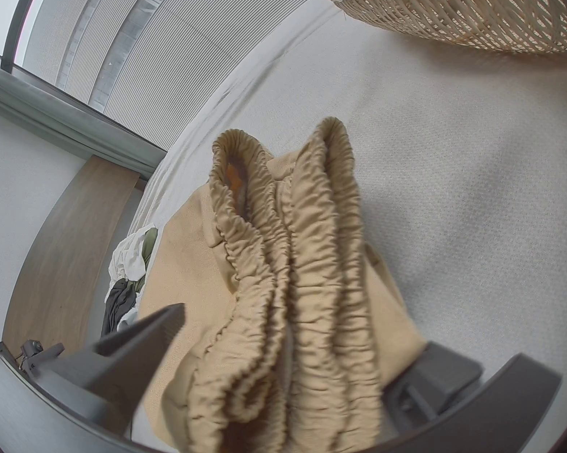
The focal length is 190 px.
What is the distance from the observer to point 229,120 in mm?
312

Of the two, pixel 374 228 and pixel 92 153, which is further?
pixel 92 153

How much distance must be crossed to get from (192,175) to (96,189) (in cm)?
105.4

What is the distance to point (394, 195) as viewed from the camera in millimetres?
86

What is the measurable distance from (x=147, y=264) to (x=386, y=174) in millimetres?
478

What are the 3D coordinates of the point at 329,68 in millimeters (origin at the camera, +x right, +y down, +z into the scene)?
(56, -170, 163)

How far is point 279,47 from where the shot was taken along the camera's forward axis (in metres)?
0.326

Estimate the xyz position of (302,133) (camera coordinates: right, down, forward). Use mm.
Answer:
(18, -81, 154)

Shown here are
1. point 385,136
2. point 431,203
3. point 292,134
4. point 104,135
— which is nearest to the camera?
point 431,203

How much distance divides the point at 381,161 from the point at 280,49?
0.398m

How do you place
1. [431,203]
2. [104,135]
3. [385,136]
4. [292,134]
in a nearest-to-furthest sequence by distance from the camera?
[431,203], [385,136], [292,134], [104,135]

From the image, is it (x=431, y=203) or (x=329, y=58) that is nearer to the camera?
(x=431, y=203)

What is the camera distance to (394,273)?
76 millimetres

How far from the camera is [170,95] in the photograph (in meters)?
0.842

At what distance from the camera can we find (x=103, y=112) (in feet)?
2.475

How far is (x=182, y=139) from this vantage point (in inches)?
29.85

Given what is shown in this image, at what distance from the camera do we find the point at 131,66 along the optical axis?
0.628 meters

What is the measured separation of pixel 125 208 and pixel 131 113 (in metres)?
0.640

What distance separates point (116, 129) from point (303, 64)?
126.7 cm

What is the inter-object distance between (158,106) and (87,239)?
895mm

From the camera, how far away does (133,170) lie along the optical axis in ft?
3.432

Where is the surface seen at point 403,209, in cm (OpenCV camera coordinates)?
(5.7, -0.7, 8.1)

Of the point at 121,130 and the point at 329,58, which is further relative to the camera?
the point at 121,130
